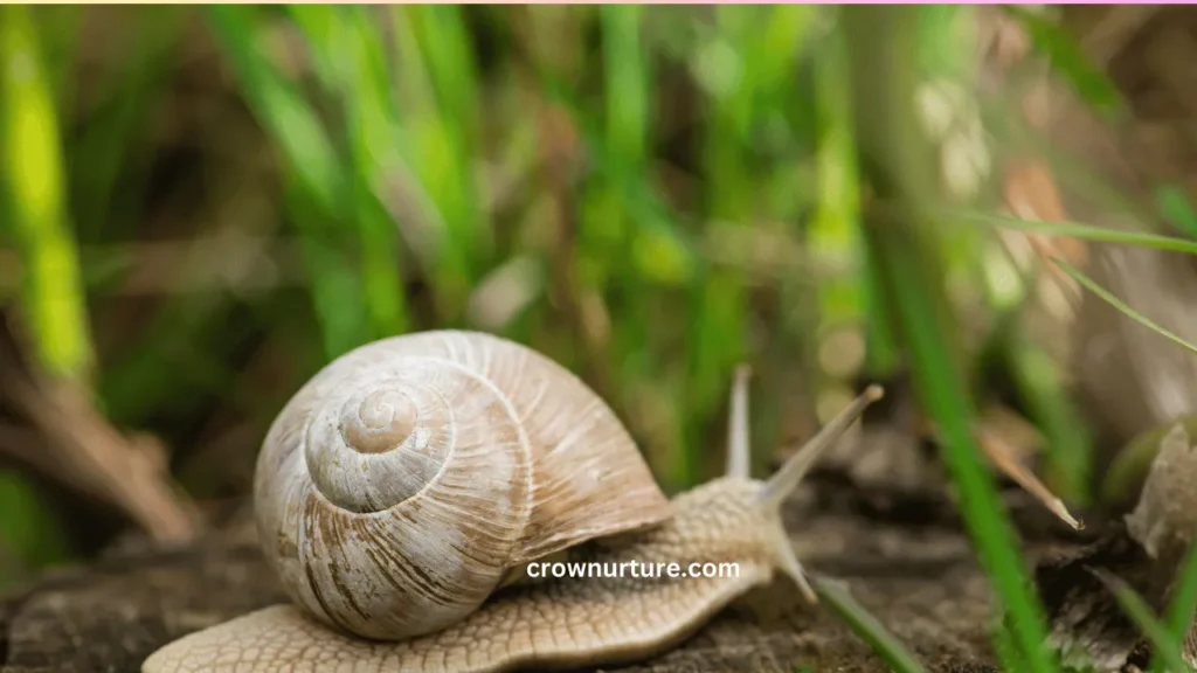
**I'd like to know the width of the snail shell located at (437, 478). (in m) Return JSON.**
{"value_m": 0.039}

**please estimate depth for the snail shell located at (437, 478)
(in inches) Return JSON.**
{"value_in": 5.4}

